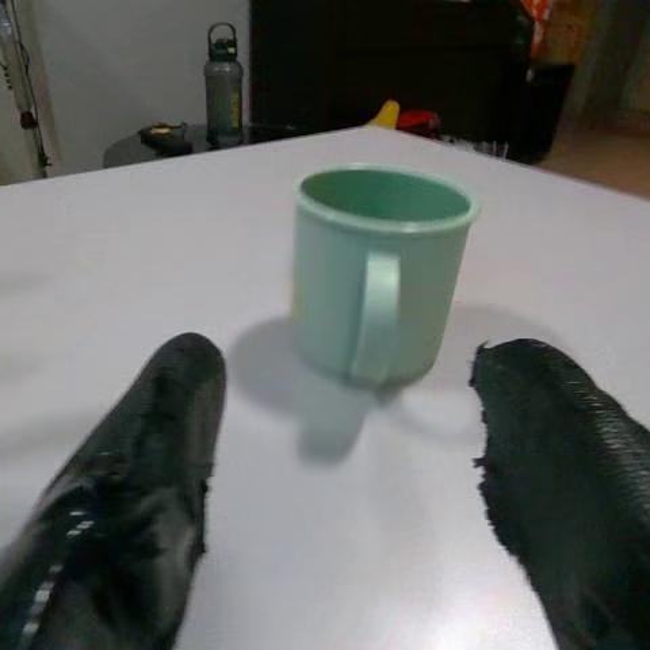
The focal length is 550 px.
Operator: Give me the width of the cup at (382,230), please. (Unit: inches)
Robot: 2.8 inches
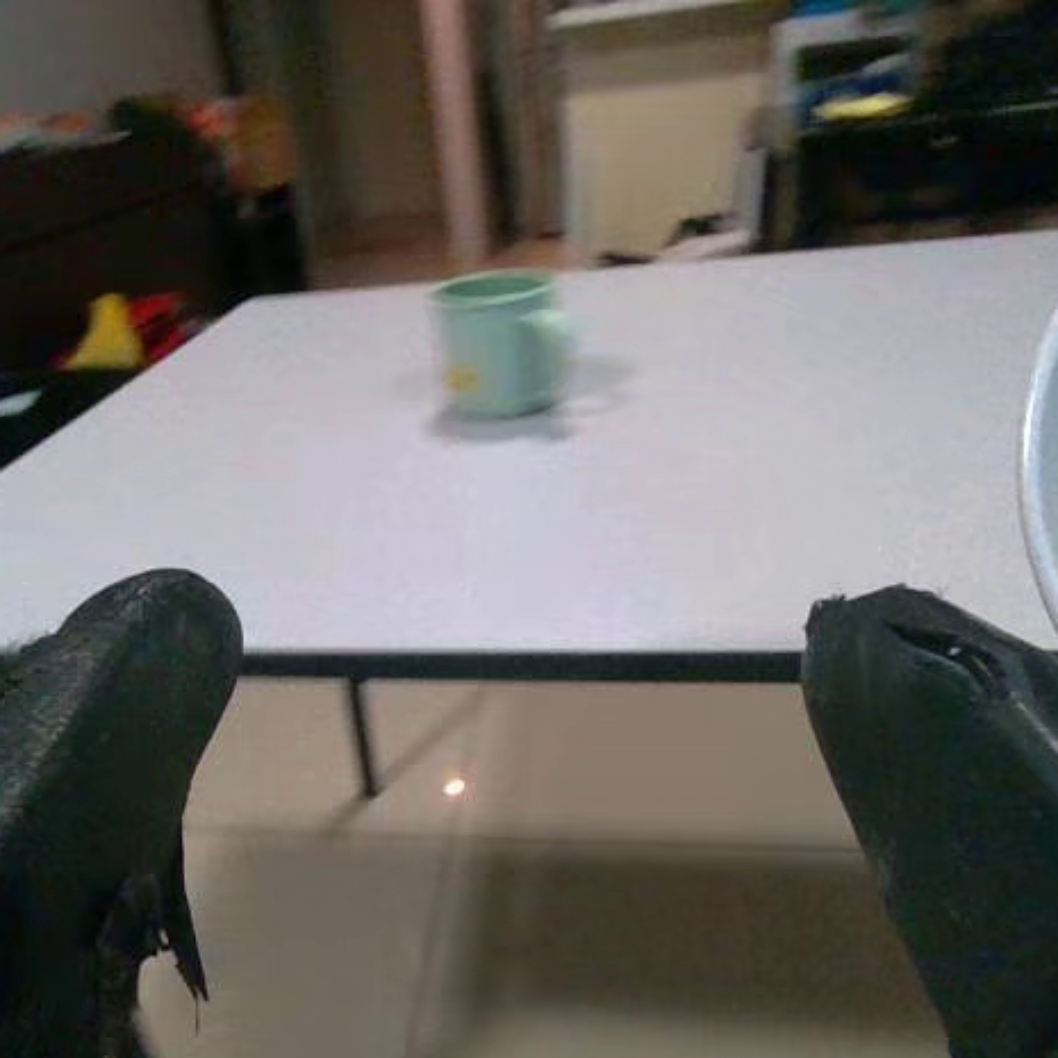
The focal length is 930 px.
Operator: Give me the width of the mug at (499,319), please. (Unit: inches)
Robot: 3.0 inches
